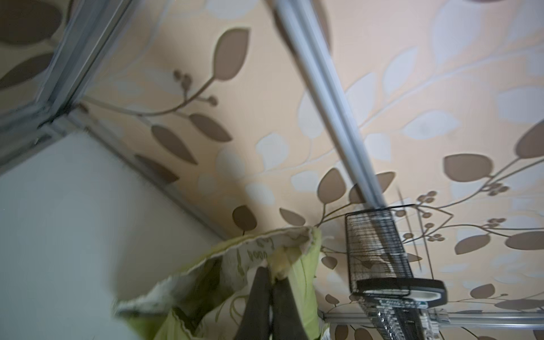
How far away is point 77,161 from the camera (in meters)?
0.337

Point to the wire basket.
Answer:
(374,250)

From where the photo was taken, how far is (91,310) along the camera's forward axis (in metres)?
0.293

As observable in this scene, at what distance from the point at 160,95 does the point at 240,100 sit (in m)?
0.152

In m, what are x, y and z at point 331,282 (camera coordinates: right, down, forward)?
(0.225, 0.393, 0.710)

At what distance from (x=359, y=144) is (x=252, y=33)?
231 mm

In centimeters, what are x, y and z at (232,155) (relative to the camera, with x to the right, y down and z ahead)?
(-8.5, -2.9, 40.8)

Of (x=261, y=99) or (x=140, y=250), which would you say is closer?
(x=261, y=99)

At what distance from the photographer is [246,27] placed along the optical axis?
0.873ft

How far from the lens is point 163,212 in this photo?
43.9 cm

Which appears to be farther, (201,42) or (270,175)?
(270,175)

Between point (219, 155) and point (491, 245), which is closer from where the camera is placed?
point (219, 155)

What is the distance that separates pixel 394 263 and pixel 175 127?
0.620m

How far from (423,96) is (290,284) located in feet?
1.114

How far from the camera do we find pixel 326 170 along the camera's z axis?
38.3 cm

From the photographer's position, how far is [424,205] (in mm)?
399

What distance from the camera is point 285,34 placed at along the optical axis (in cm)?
25.8

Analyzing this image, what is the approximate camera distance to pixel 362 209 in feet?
1.413
